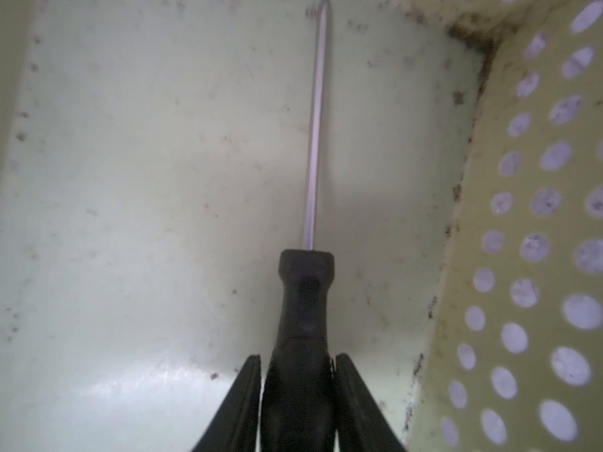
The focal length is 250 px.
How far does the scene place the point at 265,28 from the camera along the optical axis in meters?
0.106

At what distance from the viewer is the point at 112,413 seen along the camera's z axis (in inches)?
4.18

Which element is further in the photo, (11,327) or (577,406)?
(11,327)

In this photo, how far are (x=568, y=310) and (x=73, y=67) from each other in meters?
0.186

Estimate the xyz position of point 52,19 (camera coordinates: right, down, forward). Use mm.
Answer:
(-95, -74, 95)

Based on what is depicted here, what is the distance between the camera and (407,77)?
0.115 meters

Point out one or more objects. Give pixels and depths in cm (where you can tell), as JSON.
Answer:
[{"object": "screwdriver", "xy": [305, 298]}, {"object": "perforated wall", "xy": [529, 234], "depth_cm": 8.9}]

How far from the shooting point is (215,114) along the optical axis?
0.344ft

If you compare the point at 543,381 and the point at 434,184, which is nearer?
the point at 543,381

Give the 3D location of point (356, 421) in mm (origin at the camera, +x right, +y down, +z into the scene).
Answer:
(14, 46, 65)

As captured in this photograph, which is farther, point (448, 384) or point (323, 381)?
point (448, 384)

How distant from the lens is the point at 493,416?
9.0 centimetres

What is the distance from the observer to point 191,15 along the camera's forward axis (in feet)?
0.333

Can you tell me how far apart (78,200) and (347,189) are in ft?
0.362

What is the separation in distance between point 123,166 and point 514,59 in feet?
0.547

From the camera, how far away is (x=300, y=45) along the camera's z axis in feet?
0.354

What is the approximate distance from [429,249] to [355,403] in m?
0.077

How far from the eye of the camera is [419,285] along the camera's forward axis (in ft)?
0.399
